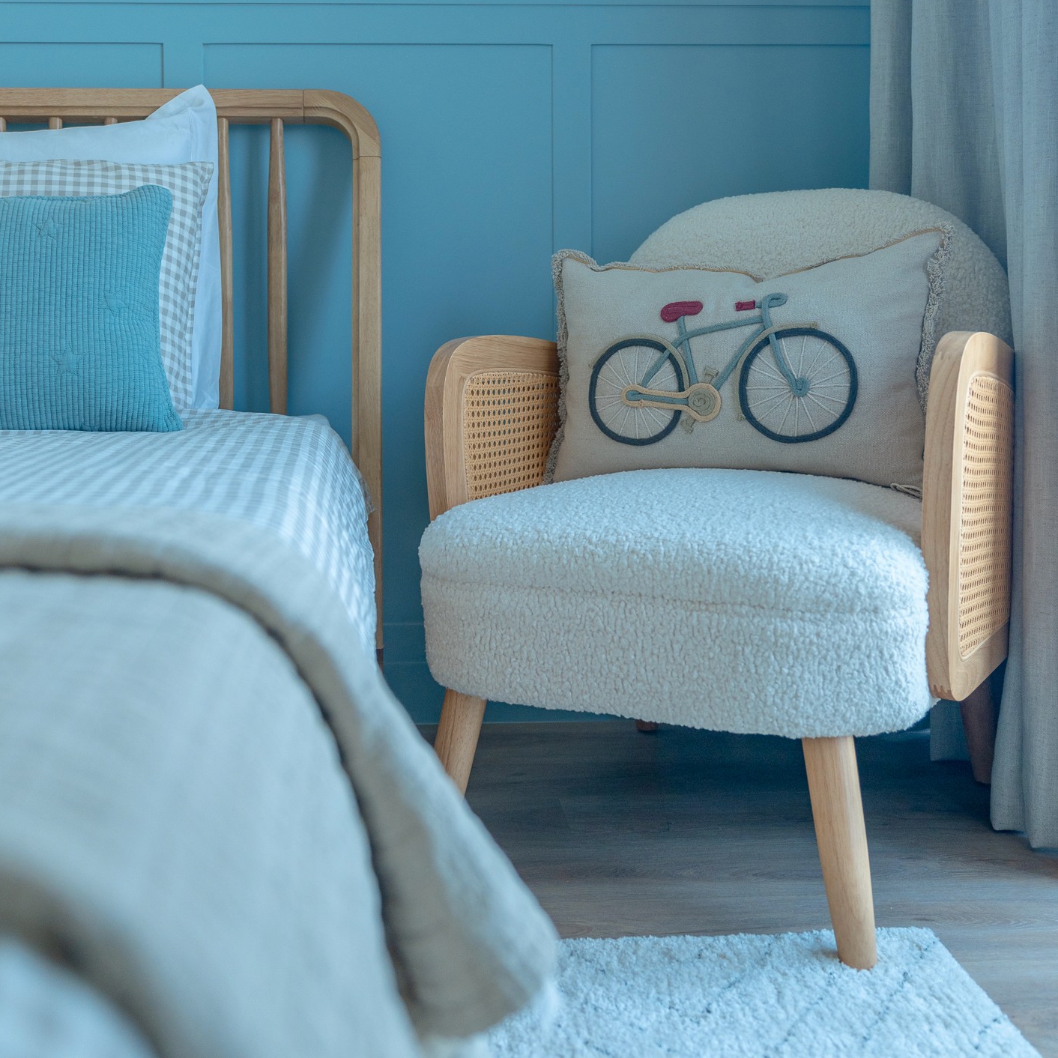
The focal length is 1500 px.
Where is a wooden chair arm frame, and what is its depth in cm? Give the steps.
Location: (968, 509)
Endpoints: (961, 700), (972, 336)
Size in the image = √((972 - 961)² + (700 - 336)²) = 364 px
Real size ≈ 42.1 cm
Distance from the camera = focal length × real size / size in the image = 1500 × 42.1 / 364 = 173.5 cm
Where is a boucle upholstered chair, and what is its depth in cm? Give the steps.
Location: (732, 550)
Endpoints: (426, 586), (1008, 508)
Size in the image = √((1008 - 426)² + (586 - 508)²) = 587 px
Real size ≈ 67.3 cm
Distance from the camera = focal length × real size / size in the image = 1500 × 67.3 / 587 = 172.0 cm
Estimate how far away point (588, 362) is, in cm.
208.9
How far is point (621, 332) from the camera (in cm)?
206.8
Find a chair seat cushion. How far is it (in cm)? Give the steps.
Location: (686, 602)
Endpoints: (424, 587), (924, 612)
Size in the image = √((924 - 424)² + (612 - 587)²) = 501 px
Real size ≈ 56.4 cm
Distance from the camera = focal length × real size / size in the image = 1500 × 56.4 / 501 = 168.9 cm
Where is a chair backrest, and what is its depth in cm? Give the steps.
Location: (832, 234)
Endpoints: (659, 228), (1004, 274)
Size in the image = √((1004 - 659)² + (274 - 228)²) = 348 px
Real size ≈ 51.3 cm
Distance from the camera = focal length × real size / size in the image = 1500 × 51.3 / 348 = 221.1 cm
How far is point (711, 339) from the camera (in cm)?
201.2
